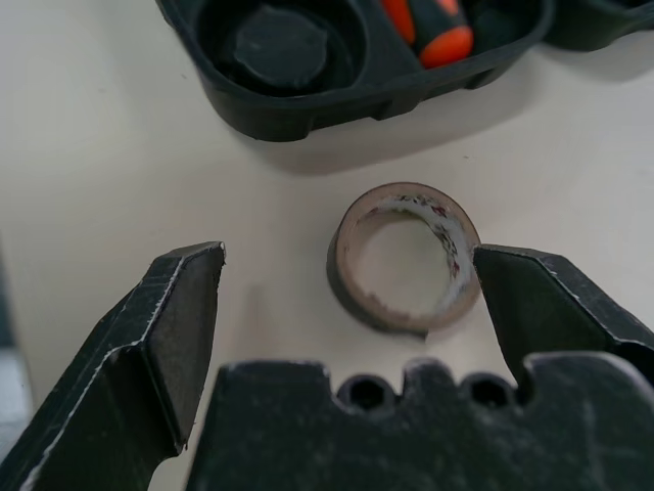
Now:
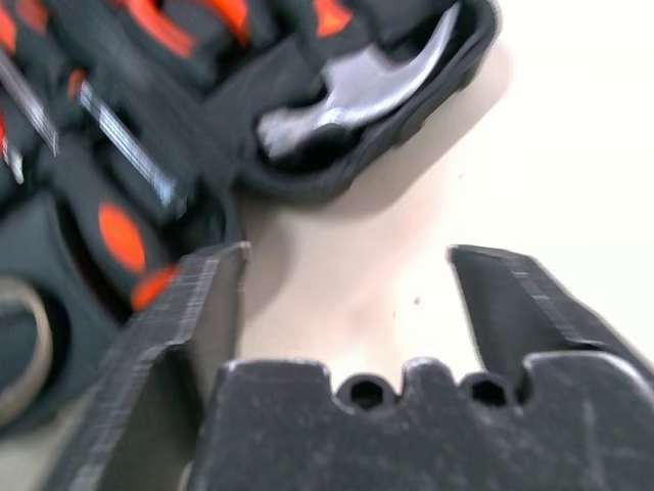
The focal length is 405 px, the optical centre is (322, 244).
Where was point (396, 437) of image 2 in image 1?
on the gripper
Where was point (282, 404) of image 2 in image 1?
on the gripper
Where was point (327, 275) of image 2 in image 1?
[493, 179]
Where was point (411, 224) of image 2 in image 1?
[577, 168]
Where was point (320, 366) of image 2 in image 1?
on the gripper
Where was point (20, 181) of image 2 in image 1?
out of view
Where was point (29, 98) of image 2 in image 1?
out of view
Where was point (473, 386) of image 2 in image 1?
on the gripper
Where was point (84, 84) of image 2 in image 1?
out of view
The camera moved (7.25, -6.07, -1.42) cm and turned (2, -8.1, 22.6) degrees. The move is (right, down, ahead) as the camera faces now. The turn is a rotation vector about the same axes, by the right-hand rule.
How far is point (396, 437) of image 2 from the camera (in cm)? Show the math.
Match in image 1: it moves with the camera, so can't triangulate
Depth by eye ≈ 4.6 cm
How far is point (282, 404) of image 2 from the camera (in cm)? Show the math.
Match in image 1: it moves with the camera, so can't triangulate
Depth by eye ≈ 5.1 cm
